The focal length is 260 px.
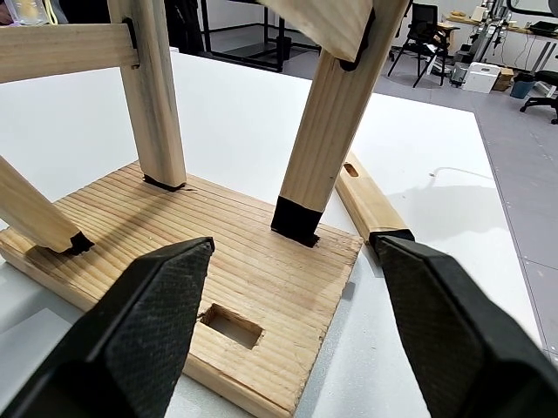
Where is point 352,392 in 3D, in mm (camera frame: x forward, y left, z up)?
(159, -39, -100)

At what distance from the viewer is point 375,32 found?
13.6 cm

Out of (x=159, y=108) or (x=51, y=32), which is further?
(x=159, y=108)

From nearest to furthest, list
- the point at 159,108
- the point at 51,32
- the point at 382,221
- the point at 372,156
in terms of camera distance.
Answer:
the point at 51,32 < the point at 159,108 < the point at 382,221 < the point at 372,156

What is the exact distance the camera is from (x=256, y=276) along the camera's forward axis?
0.608 ft

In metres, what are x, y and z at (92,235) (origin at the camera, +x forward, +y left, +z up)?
(0.194, 0.143, -0.007)

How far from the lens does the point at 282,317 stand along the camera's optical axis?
164mm

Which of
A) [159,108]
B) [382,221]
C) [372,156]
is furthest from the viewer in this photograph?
[372,156]

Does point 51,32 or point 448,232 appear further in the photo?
point 448,232

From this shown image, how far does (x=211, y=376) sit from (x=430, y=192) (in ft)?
1.022

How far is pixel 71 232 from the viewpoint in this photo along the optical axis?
169 millimetres

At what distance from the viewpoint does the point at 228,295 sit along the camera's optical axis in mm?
172

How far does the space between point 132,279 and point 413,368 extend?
0.253 feet

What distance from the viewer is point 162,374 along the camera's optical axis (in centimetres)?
6.4

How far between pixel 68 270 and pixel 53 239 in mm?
22

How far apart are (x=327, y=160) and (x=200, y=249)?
11.7 centimetres

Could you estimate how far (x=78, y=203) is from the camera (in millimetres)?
219

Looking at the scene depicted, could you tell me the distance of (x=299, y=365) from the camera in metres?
0.145

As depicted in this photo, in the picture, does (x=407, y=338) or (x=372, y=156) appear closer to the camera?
(x=407, y=338)

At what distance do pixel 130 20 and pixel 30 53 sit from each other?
67 millimetres

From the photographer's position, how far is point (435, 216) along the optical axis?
29.4 cm

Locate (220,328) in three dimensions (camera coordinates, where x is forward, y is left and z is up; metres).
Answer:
(0.161, 0.041, -0.063)

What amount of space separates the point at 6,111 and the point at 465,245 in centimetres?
62.9
